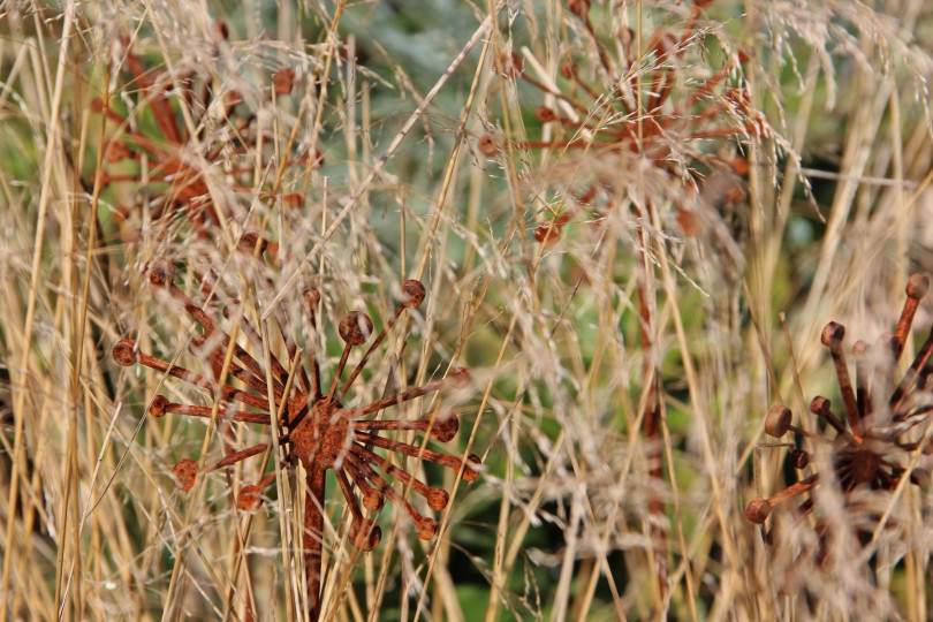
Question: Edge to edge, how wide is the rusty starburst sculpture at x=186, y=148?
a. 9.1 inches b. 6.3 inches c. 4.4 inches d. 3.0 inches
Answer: b

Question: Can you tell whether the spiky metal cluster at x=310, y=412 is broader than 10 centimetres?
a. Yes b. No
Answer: a

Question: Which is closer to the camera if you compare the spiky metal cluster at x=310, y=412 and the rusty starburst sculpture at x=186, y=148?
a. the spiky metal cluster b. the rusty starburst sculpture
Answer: a

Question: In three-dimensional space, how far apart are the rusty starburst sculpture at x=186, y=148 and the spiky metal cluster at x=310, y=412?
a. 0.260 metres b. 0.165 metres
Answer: a

